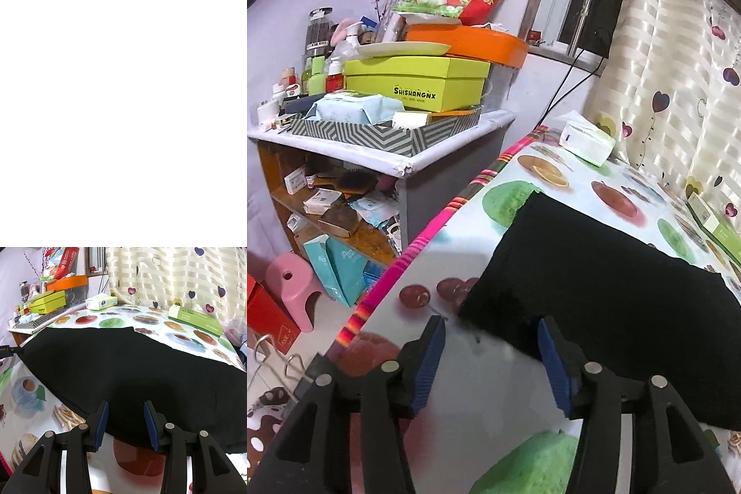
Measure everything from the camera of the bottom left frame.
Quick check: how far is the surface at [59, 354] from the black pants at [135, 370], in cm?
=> Approximately 17.3 centimeters.
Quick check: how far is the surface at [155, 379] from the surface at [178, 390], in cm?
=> Approximately 4.0 centimeters.
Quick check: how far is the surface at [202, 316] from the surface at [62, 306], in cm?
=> Approximately 73.2 centimeters.
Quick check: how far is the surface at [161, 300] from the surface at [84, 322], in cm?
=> Approximately 41.8 centimeters.
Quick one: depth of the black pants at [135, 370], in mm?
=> I'd estimate 189 millimeters.
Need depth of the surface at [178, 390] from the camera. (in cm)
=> About 15.7 centimeters.
